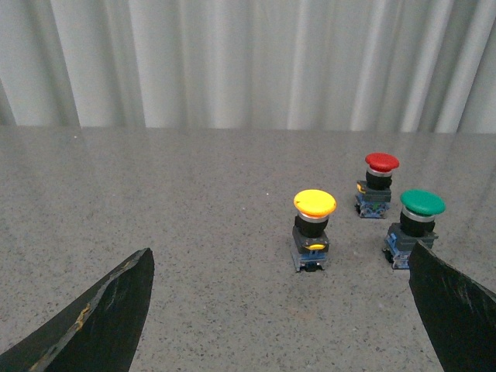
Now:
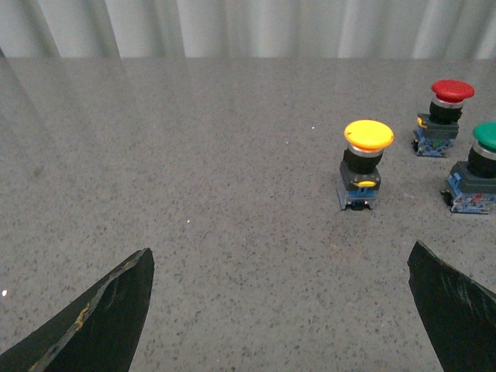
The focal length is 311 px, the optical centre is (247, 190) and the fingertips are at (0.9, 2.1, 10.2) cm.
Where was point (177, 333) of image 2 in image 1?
out of view
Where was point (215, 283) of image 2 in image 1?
[175, 356]
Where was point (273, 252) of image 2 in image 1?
[233, 318]
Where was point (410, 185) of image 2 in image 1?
[356, 245]
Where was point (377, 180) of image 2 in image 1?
[325, 243]
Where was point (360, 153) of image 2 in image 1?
[309, 219]
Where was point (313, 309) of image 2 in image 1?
out of view
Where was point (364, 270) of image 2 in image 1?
[320, 331]
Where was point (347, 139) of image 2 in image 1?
[296, 207]
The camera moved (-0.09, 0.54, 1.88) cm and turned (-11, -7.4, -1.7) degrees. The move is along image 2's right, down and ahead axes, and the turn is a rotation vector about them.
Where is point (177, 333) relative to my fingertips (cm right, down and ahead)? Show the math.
In image 1: out of view, so can't triangulate
Estimated depth ≈ 20.5 cm
Right of the camera = (x - centre x) × depth / focal length = (177 - 247) × 20.5 / 311 = -4.6 cm
Down from the camera = (y - centre y) × depth / focal length = (333 - 190) × 20.5 / 311 = 9.4 cm
Offset = (right, down, depth) - fingertips = (-4.6, 9.4, 20.5) - (0.9, 2.1, 10.2) = (-5.5, 7.3, 10.3) cm
Would closing now pinch that exact spot? no
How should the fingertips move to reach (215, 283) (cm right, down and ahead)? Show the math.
In image 1: (175, 356)
Lens distortion: small
Without the rotation = (175, 356) rotated by (11, 7.4, 1.7) degrees = (217, 282)
Disparity in x = 217 - 215 = 2 px, too small to triangulate
Estimated depth ≈ 23.3 cm
Right of the camera = (x - centre x) × depth / focal length = (215 - 247) × 23.3 / 311 = -2.4 cm
Down from the camera = (y - centre y) × depth / focal length = (283 - 190) × 23.3 / 311 = 7.0 cm
Offset = (right, down, depth) - fingertips = (-2.4, 7.0, 23.3) - (0.9, 2.1, 10.2) = (-3.3, 4.9, 13.1) cm
Would closing now pinch that exact spot? no
